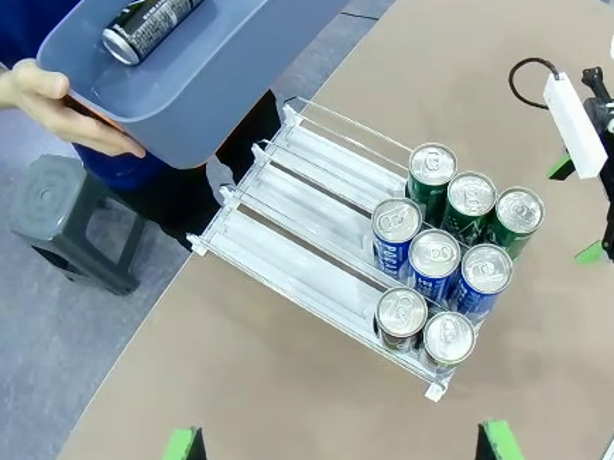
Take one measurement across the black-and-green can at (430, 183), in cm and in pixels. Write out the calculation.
Real size ≈ 4.2 cm
Edge pixels: (408, 176), (446, 188)
Size in the image = √((446 - 408)² + (188 - 176)²) = 40 px
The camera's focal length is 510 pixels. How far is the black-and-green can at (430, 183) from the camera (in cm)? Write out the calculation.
Depth = focal length × real size / size in the image = 510 × 4.2 / 40 = 53.5 cm
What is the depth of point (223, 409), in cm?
61.4
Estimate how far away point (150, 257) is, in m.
1.657
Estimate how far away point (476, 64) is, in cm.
72.1
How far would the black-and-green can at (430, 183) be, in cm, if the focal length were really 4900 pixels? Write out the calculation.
Depth = focal length × real size / size in the image = 4900 × 4.2 / 40 = 514.5 cm
